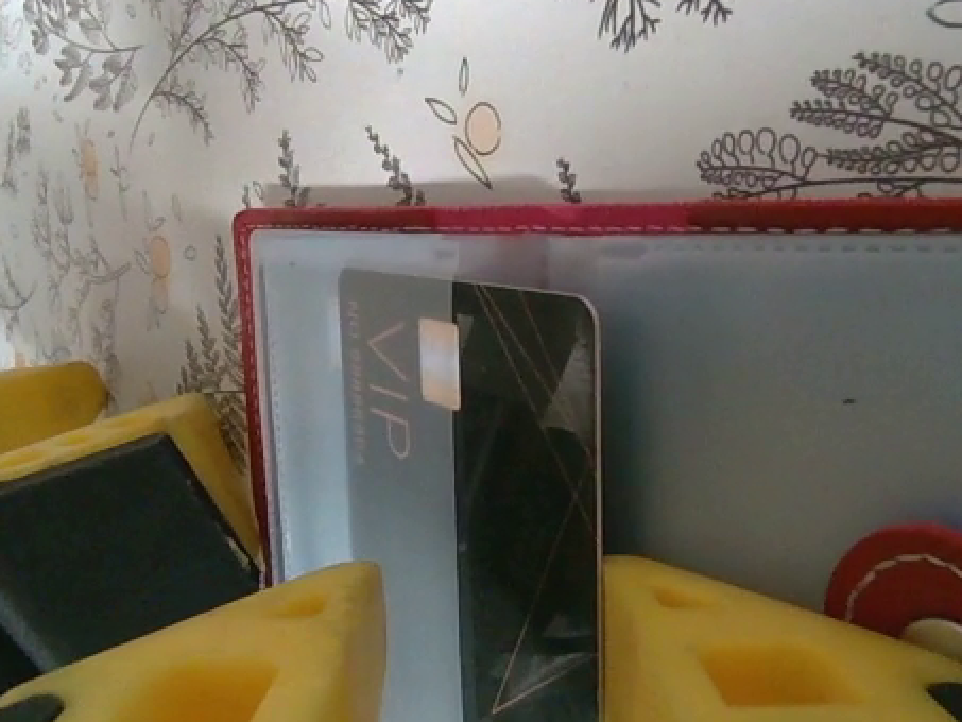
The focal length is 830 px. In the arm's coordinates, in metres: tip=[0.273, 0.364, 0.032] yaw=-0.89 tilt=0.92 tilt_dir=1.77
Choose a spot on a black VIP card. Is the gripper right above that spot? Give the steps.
Black VIP card: at (508, 495)
Going straight down, the gripper lands at: (562, 570)
Error right in the image: about -0.009 m
Error up in the image: about 0.008 m
Image right, in the arm's axes = (cos(yaw), sin(yaw)) = (cos(-0.89), sin(-0.89)) = (0.629, -0.777)
Image up, in the arm's axes = (-sin(yaw), cos(yaw)) = (0.777, 0.629)
Move = error right * image right + error up * image up = -0.009 * (0.629, -0.777) + 0.008 * (0.777, 0.629) = (0.001, 0.012) m
New position = tip + move = (0.273, 0.364) + (0.001, 0.012) = (0.274, 0.376) m
Length of the move = sqrt(0.001^2 + 0.012^2) = 0.012 m
Lined up (within 0.02 m)? 0.012 < 0.02, so yes
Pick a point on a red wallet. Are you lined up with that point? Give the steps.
Red wallet: at (859, 389)
Going straight down, the gripper lands at: (562, 570)
Error right in the image: about 0.034 m
Error up in the image: about 0.026 m
Image right, in the arm's axes = (cos(yaw), sin(yaw)) = (cos(-0.89), sin(-0.89)) = (0.629, -0.777)
Image up, in the arm's axes = (-sin(yaw), cos(yaw)) = (0.777, 0.629)
Move = error right * image right + error up * image up = 0.034 * (0.629, -0.777) + 0.026 * (0.777, 0.629) = (0.042, -0.010) m
New position = tip + move = (0.273, 0.364) + (0.042, -0.010) = (0.315, 0.354) m
Length of the move = sqrt(0.042^2 + (-0.010)^2) = 0.043 m
Lined up (within 0.02 m)? 0.043 >= 0.02, so no
